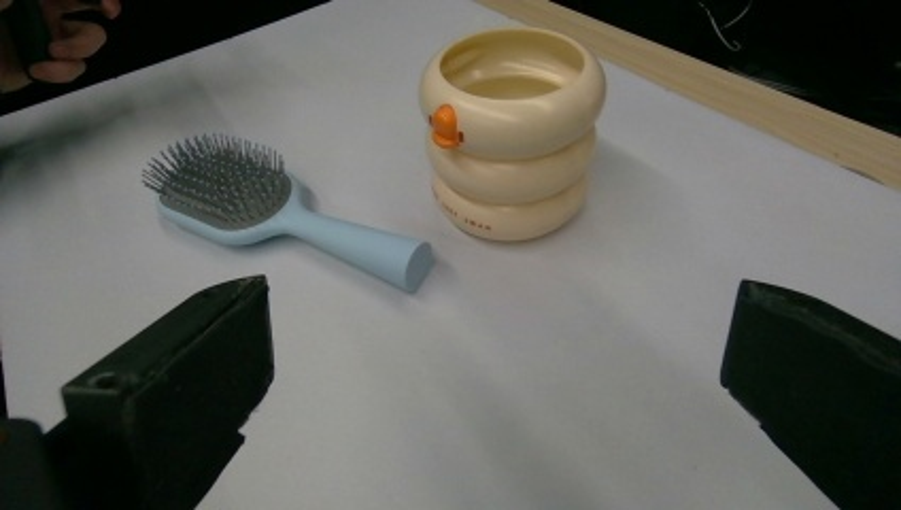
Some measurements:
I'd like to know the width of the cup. about 3.7 inches
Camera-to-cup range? about 9.0 inches
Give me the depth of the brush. about 12.0 inches
